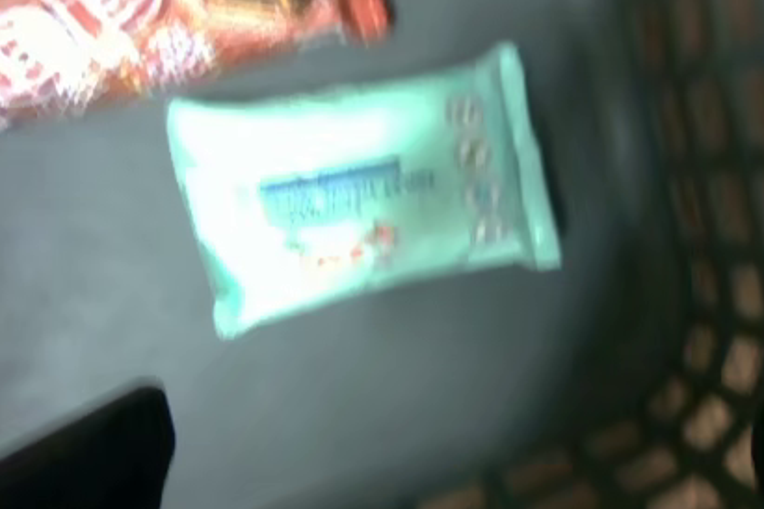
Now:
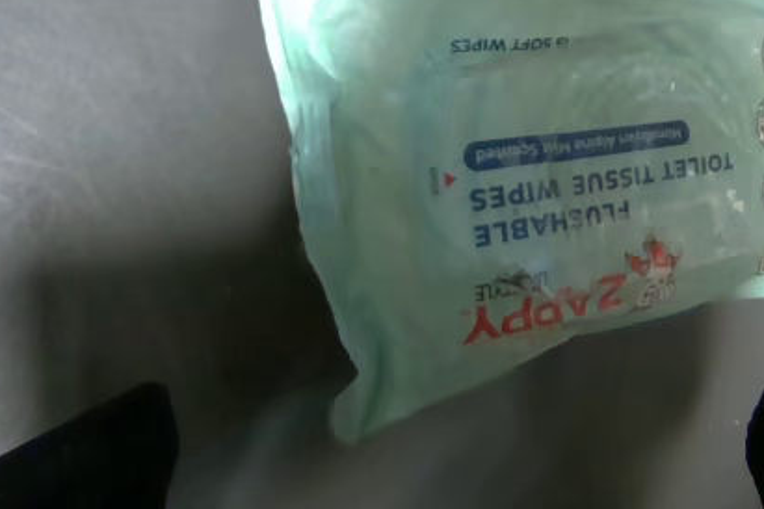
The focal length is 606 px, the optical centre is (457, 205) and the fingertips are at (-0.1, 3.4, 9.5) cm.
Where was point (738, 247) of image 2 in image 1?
[447, 228]
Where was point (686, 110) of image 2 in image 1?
[399, 149]
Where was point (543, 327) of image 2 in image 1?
[322, 273]
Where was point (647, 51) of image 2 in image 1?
[369, 121]
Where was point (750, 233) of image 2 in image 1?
[455, 219]
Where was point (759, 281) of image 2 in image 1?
[484, 251]
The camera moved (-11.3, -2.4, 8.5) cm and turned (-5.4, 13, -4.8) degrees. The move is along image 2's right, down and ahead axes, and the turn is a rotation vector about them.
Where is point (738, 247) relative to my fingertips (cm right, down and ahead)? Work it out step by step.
In image 1: (447, 228)
Lens distortion: small
Corrected for the turn = (447, 228) rotated by (5.4, -13, 4.8) degrees = (307, 164)
Shift in x = 307 - 738 = -431 px
Pixels from centre = 307 - 457 = -150 px
Depth = (focal length * move right - pixels from centre * move ahead) / shift = (606 * (-11.3) - (-150) * 8.5) / (-431) = (-6847.8 - (-1275)) / (-431) = -5572.8 / (-431) = 12.9 cm
Right of the camera = (x - centre x) * depth / focal length = (738 - 457) * 12.9 / 606 = 6.0 cm
Down from the camera = (y - centre y) * depth / focal length = (247 - 205) * 12.9 / 606 = 0.9 cm
From the fingertips = (right, down, depth) - fingertips = (6.0, 0.9, 12.9) - (-0.1, 3.4, 9.5) = (6.1, -2.5, 3.4) cm
Between the fingers? no
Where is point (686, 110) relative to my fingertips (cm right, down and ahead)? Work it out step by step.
In image 1: (399, 149)
Lens distortion: small
Corrected for the turn = (399, 149) rotated by (5.4, -13, 4.8) degrees = (261, 75)
Shift in x = 261 - 686 = -425 px
Pixels from centre = 261 - 457 = -196 px
Depth = (focal length * move right - pixels from centre * move ahead) / shift = (606 * (-11.3) - (-196) * 8.5) / (-425) = (-6847.8 - (-1666)) / (-425) = -5181.8 / (-425) = 12.2 cm
Right of the camera = (x - centre x) * depth / focal length = (686 - 457) * 12.2 / 606 = 4.6 cm
Down from the camera = (y - centre y) * depth / focal length = (110 - 205) * 12.2 / 606 = -1.9 cm
From the fingertips = (right, down, depth) - fingertips = (4.6, -1.9, 12.2) - (-0.1, 3.4, 9.5) = (4.7, -5.3, 2.7) cm
Between the fingers? no
